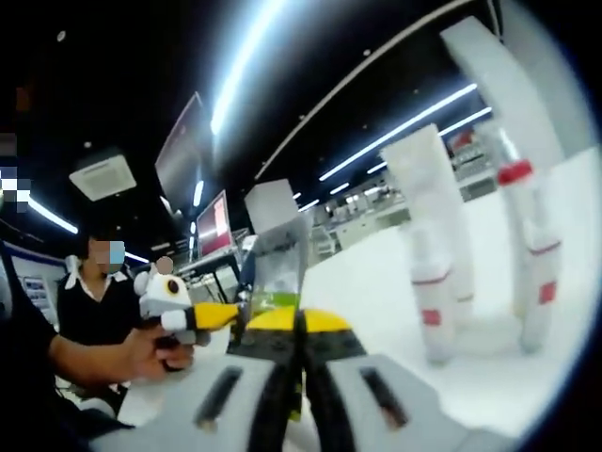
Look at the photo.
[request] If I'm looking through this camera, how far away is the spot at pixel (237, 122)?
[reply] Around 260.2 centimeters.
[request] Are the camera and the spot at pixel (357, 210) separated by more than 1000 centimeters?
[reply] No.
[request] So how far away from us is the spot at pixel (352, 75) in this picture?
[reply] Around 208.6 centimeters.
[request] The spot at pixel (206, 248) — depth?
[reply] Around 90.3 centimeters.
